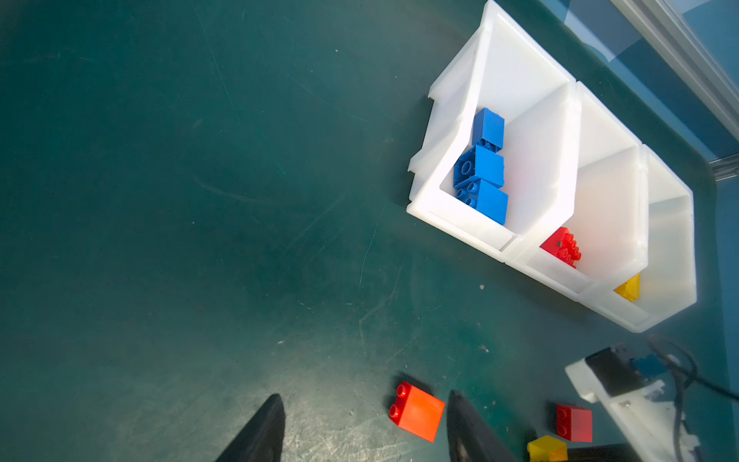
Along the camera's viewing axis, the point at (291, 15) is 23.7 cm out.
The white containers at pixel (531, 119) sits 28.1 cm from the camera.
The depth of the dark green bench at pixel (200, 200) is 18.9 cm.
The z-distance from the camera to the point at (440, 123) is 23.4 cm.
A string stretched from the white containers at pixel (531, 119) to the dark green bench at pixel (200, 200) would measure 33.0 cm.
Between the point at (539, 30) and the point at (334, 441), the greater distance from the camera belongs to the point at (539, 30).
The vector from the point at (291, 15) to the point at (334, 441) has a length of 34.4 cm.
